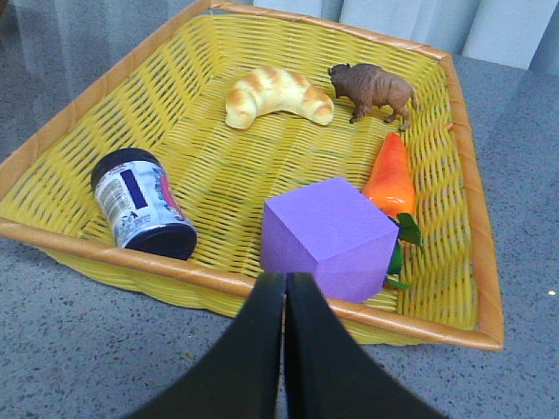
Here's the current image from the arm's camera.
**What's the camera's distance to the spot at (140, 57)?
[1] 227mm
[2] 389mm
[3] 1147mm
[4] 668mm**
2

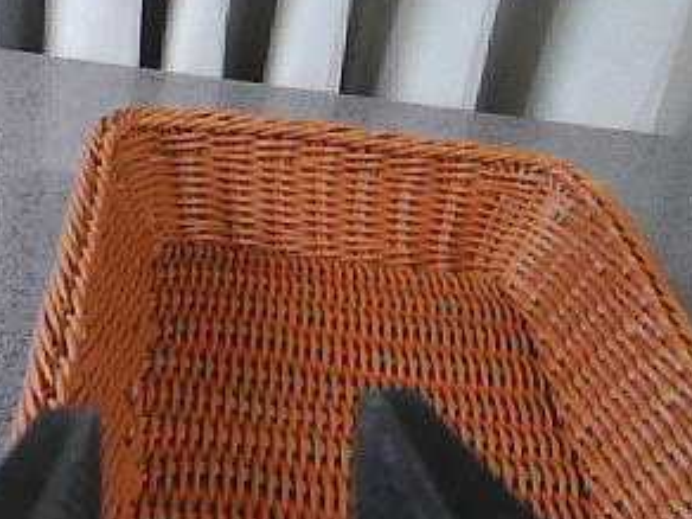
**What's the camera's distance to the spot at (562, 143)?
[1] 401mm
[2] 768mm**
2

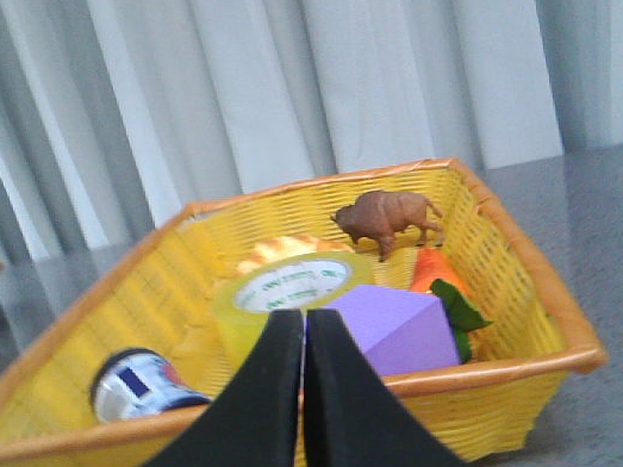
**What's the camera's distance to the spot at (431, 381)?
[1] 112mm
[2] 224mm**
2

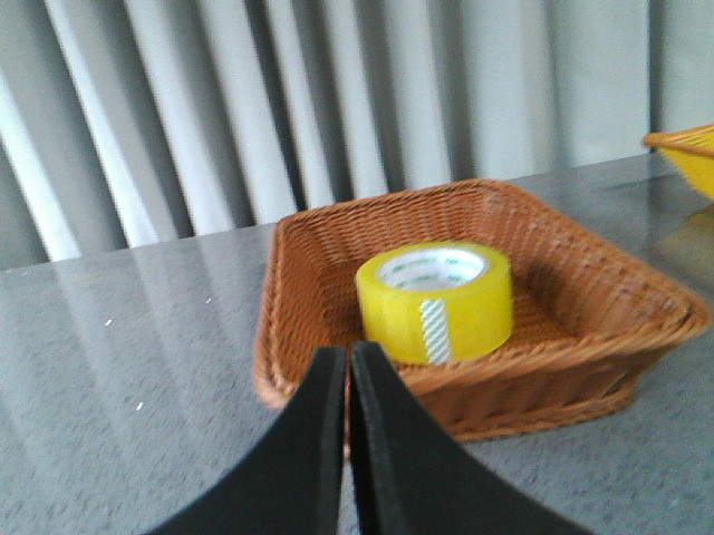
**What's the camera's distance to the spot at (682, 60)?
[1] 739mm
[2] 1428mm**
1

